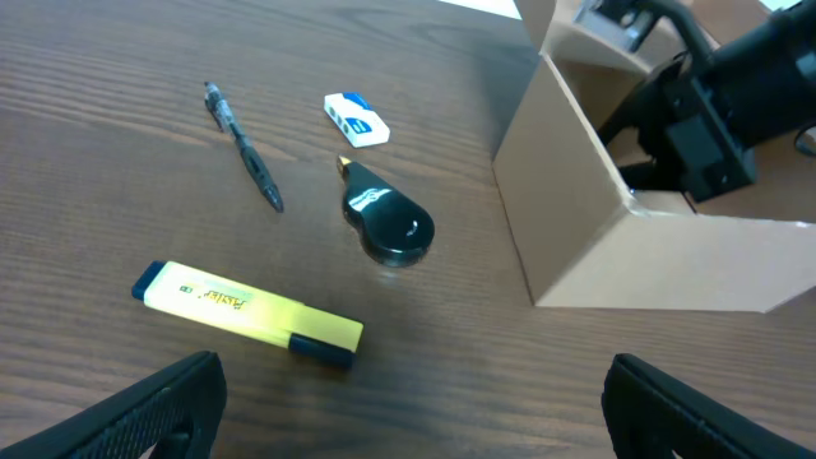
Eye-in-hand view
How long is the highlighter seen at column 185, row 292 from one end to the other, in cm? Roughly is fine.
~12 cm
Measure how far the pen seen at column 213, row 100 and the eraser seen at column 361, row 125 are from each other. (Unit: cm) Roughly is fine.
~11 cm
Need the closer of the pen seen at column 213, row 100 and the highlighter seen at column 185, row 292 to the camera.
The highlighter
